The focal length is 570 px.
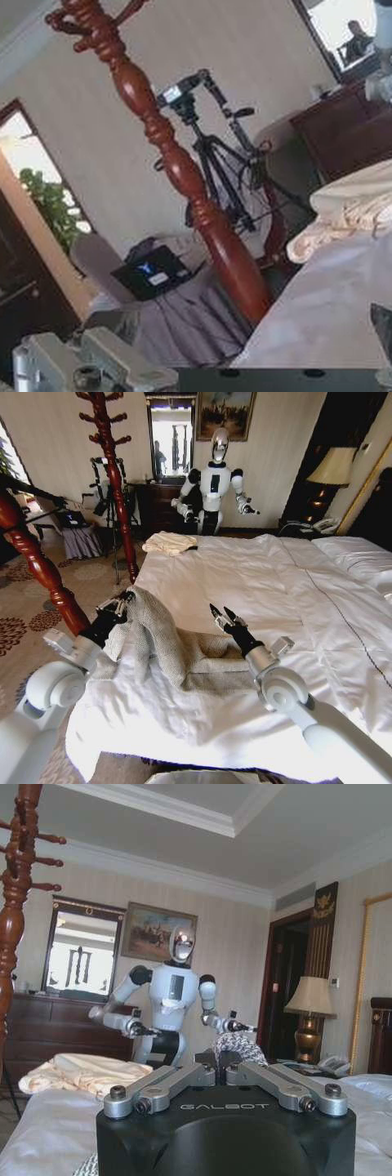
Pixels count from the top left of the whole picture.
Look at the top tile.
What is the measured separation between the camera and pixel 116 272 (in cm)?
299.0

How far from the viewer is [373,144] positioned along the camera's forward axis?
3.073 metres

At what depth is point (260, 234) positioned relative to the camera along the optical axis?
3237mm

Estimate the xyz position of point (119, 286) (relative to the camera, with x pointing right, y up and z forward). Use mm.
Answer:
(-395, -467, 3021)

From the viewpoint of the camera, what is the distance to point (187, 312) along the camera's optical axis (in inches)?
113.67

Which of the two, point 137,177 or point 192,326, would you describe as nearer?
point 192,326

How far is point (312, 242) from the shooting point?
56.36 inches

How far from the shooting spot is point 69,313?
17.398 ft

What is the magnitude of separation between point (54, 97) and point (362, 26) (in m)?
2.429

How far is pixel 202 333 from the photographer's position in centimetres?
289.3

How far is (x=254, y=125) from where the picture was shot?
383.9 centimetres

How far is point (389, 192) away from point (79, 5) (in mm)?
845

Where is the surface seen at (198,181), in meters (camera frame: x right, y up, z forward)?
(0.007, 0.035, 1.410)

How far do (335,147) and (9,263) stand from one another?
3.172 metres

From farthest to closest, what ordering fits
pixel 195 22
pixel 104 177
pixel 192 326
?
pixel 104 177
pixel 195 22
pixel 192 326

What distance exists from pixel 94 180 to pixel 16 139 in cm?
87.0

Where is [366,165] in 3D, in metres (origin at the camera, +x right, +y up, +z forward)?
(0.936, 0.165, 3.099)

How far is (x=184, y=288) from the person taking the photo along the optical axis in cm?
290.6

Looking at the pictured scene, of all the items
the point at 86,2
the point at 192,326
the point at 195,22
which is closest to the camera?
the point at 86,2

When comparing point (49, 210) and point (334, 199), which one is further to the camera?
point (49, 210)

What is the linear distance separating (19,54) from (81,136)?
804 millimetres

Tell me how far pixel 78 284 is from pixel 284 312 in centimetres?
474.9
